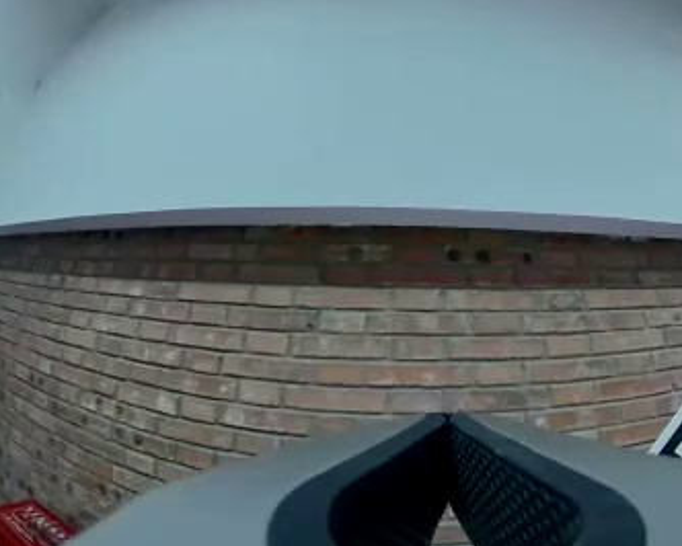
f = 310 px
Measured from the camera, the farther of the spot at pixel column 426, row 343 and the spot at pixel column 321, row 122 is the spot at pixel column 321, row 122.
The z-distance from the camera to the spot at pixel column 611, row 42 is 29.1 in.
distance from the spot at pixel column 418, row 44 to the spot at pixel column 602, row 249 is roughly 36.1 in
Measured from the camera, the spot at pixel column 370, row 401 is 27.9 in away.
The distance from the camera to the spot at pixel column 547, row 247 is 27.8 in.
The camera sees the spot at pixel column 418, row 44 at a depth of 35.1 in.
